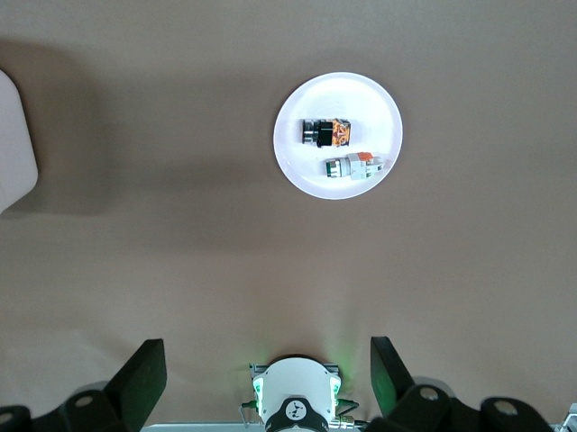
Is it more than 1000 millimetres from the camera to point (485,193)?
no
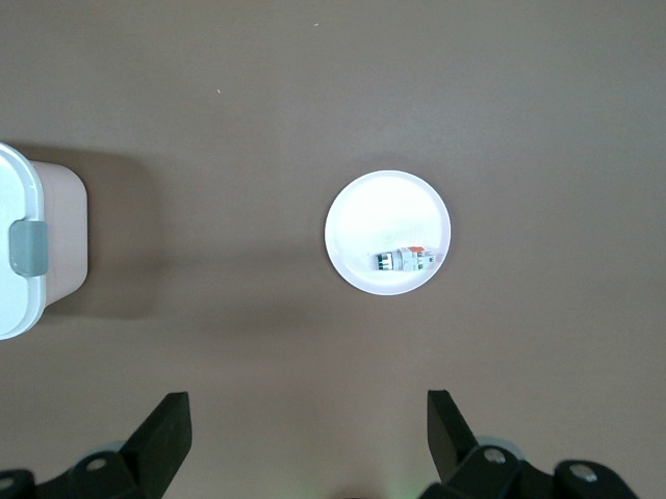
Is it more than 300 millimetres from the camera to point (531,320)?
yes
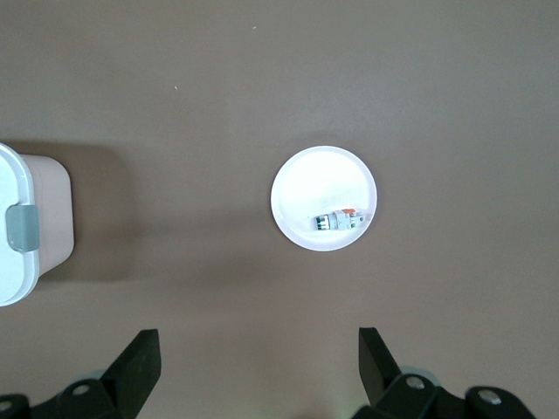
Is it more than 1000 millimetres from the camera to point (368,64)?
no
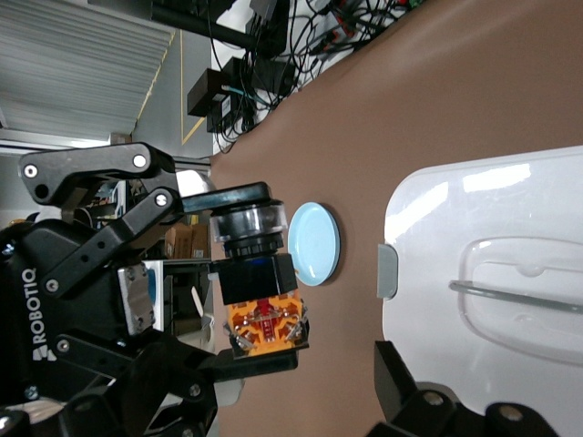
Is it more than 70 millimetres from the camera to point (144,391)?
yes
